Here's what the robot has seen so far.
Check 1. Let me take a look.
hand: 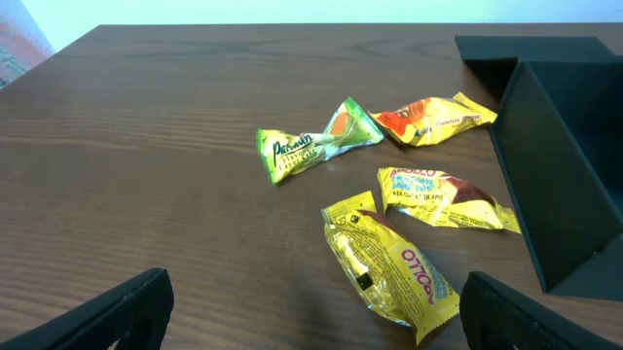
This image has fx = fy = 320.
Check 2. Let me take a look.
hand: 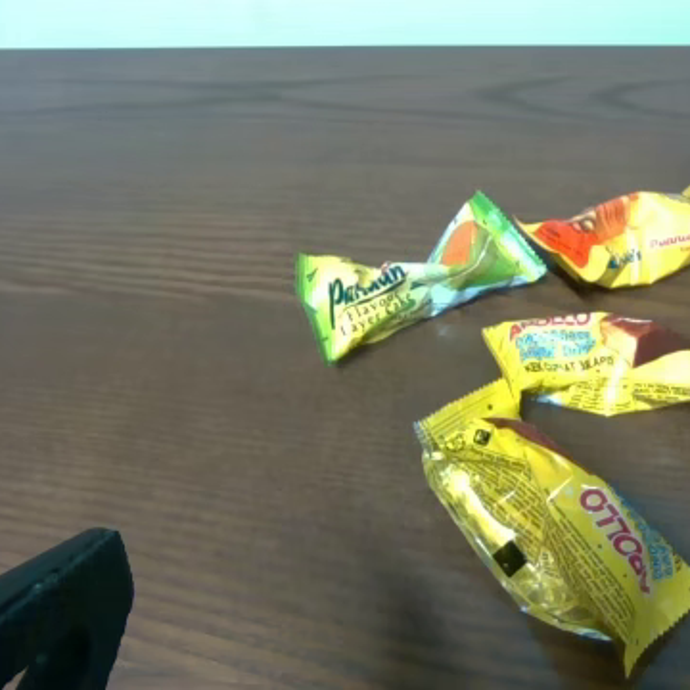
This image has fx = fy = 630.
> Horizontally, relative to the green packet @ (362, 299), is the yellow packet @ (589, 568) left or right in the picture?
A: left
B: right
B
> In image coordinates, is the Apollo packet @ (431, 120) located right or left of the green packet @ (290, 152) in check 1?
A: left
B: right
B
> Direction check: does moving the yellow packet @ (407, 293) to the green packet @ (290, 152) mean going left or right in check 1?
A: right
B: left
B
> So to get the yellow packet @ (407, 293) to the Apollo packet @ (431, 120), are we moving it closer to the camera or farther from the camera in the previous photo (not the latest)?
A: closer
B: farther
B
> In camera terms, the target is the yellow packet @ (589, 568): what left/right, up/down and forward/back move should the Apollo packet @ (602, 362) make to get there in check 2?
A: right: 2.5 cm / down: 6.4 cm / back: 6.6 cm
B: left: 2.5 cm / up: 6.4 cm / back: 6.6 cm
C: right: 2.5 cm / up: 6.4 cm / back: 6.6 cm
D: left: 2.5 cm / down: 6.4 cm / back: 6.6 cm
D
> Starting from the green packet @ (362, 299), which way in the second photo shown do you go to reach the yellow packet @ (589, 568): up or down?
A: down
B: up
A
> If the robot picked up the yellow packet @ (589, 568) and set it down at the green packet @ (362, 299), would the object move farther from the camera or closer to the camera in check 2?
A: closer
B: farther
B
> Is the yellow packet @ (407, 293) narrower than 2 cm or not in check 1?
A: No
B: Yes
A
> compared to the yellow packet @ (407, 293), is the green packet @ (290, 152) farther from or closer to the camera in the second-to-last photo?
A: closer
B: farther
B
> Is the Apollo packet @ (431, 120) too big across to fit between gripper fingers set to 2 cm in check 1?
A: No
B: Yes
B
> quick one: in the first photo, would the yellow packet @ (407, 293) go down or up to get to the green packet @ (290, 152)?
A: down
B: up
B
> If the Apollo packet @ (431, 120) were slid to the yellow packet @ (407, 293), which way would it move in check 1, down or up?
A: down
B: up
A
